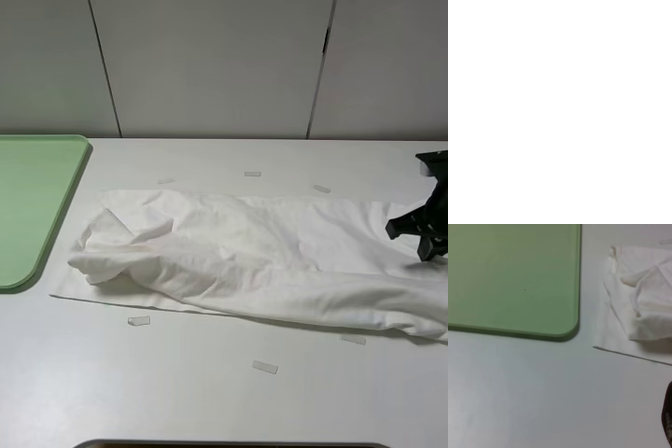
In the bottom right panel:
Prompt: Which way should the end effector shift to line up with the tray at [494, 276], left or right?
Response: left

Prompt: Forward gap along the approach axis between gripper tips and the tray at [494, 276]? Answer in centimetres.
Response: 35.3

